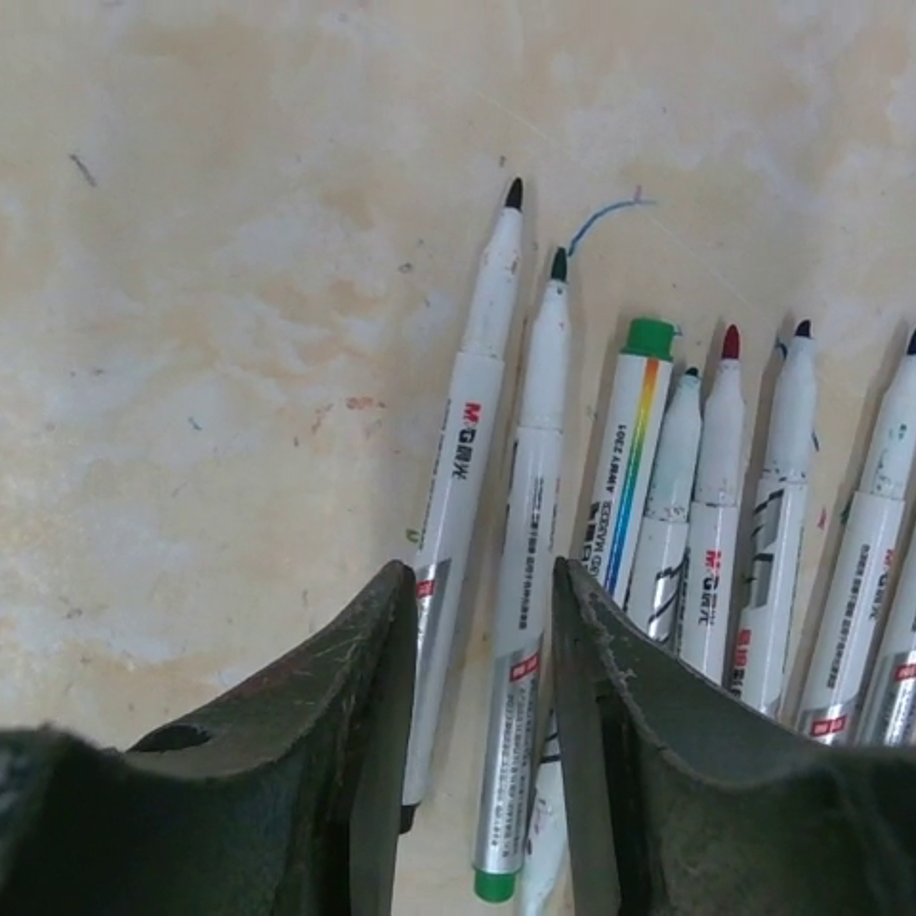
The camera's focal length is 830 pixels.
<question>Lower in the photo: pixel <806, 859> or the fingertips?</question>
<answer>Pixel <806, 859> is lower in the photo.</answer>
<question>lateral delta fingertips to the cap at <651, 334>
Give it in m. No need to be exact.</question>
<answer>For the cap at <651, 334>: 0.03m right.</answer>
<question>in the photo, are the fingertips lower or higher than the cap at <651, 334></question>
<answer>The fingertips are lower in the photo.</answer>
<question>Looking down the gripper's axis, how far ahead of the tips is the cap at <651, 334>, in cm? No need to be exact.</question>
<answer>4cm more.</answer>
